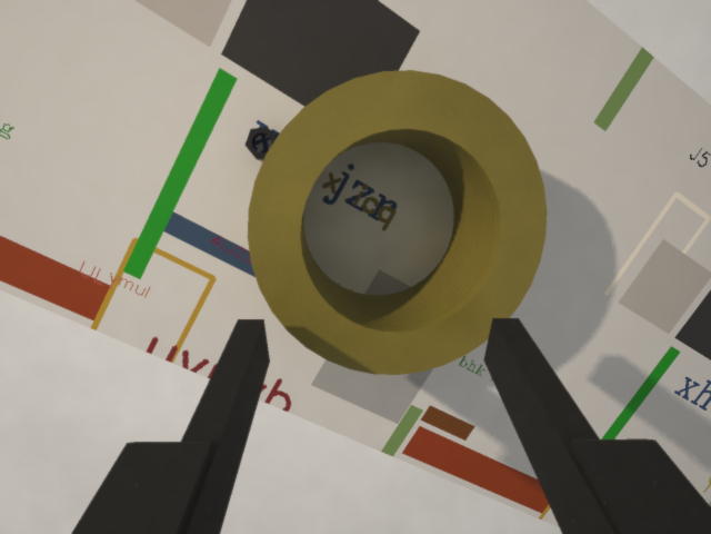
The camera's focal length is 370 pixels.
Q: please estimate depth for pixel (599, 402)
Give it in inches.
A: 8.8 in
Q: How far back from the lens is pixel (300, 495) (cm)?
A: 21.5 cm
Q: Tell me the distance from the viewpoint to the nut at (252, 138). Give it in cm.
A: 16.2 cm
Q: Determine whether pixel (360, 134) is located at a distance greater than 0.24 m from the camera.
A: nope
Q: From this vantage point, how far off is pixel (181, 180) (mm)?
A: 169 mm
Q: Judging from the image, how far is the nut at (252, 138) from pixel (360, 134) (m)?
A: 0.059 m
